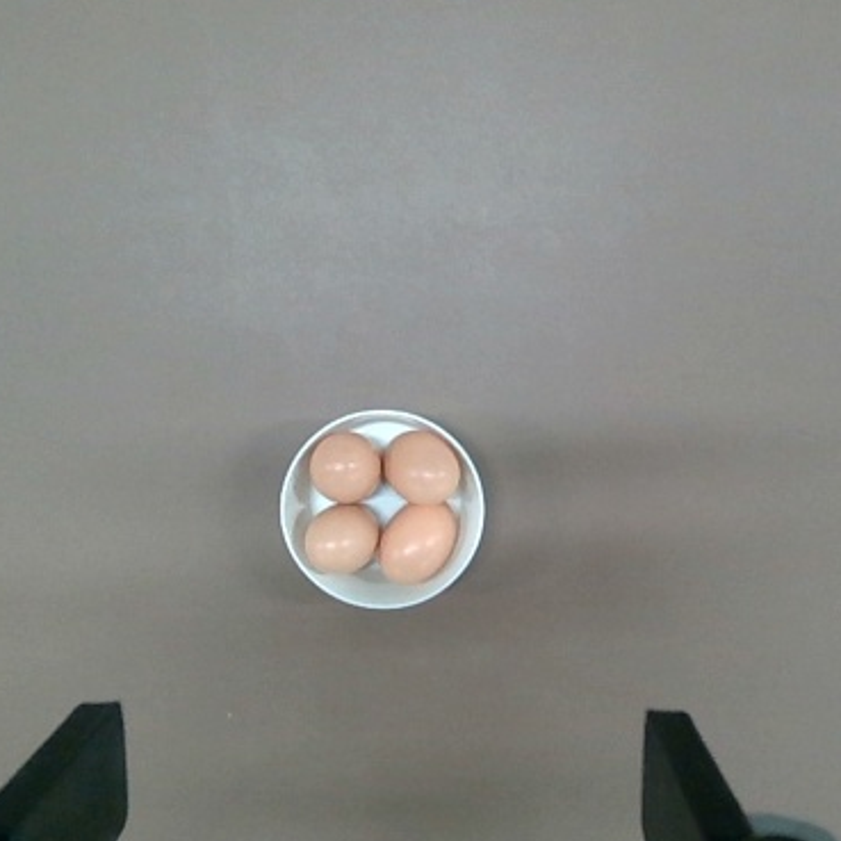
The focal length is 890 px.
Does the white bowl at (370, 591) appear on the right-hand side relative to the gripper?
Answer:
no
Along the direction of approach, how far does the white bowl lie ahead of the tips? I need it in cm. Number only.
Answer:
35.7
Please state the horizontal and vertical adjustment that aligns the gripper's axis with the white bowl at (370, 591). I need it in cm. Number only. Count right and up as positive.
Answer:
(-3.4, -9.2)
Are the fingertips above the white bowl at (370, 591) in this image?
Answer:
no
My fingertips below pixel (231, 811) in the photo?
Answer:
no
